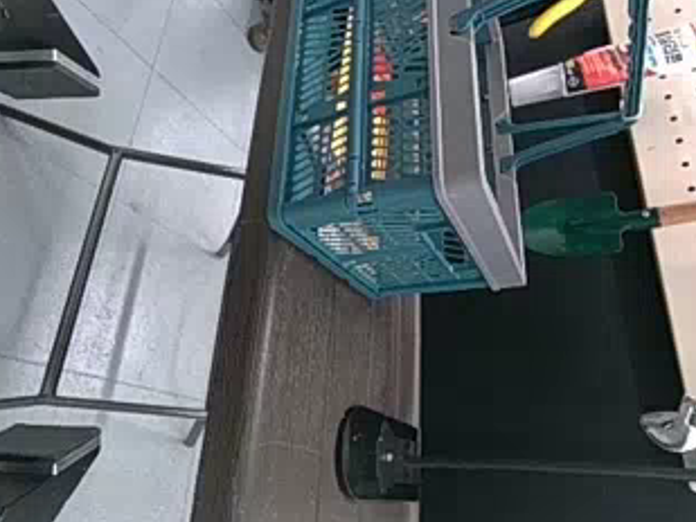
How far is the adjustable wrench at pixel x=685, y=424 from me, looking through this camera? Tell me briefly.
35.2 cm, roughly.

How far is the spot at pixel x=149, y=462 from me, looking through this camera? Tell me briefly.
106.2 cm, roughly.

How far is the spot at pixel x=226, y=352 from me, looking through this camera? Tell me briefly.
30.8 cm, roughly.

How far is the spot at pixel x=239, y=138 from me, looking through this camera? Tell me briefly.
155.0 cm, roughly.

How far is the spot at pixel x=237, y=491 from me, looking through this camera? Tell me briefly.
26.9 cm, roughly.

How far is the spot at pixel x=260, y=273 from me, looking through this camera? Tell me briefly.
32.0 cm, roughly.

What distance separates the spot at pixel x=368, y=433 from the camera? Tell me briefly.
Close to 41.5 cm.

